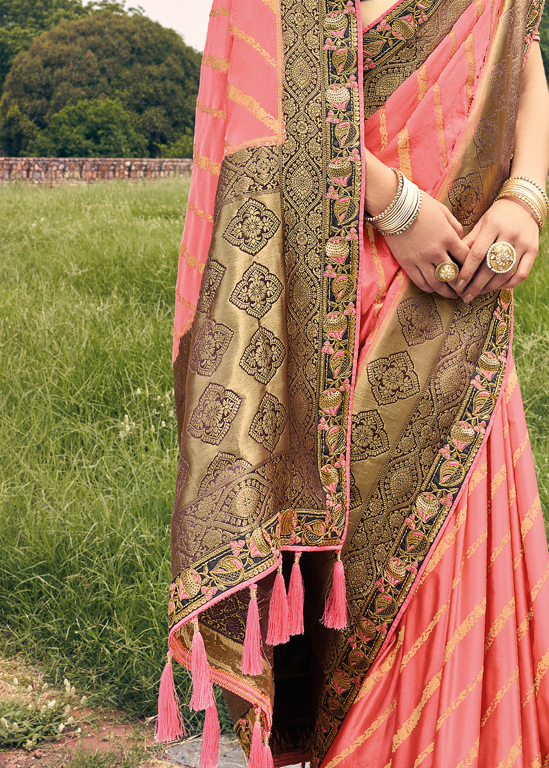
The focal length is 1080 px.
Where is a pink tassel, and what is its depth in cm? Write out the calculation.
Pixel: (252, 637)
Edge pixels: (251, 674), (253, 583)
Size in pixels = sqrt((253 - 251)^2 + (674 - 583)^2) = 91 px
True size: about 9.6 cm
Distance = focal length * true size / size in pixels = 1080 * 9.6 / 91 = 113.9 cm
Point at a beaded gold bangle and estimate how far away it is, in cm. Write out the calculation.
Pixel: (399, 208)
Edge pixels: (384, 234), (414, 184)
Size in pixels = sqrt((414 - 384)^2 + (234 - 184)^2) = 58 px
True size: about 6.5 cm
Distance = focal length * true size / size in pixels = 1080 * 6.5 / 58 = 121.0 cm
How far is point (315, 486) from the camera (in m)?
1.210
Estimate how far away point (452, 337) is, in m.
1.227
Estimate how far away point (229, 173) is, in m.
1.198
